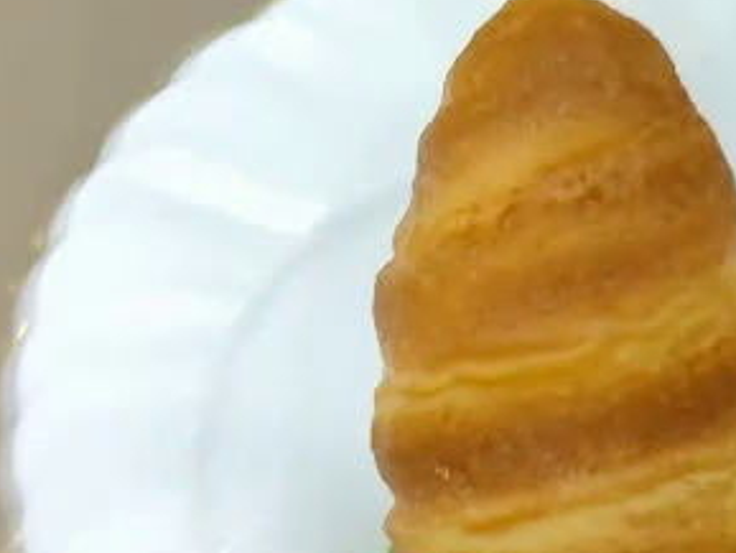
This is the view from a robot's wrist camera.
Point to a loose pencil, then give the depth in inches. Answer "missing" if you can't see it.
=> missing
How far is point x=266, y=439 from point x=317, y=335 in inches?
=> 0.8
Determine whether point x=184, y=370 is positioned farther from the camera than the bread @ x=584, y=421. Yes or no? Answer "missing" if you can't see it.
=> Yes.
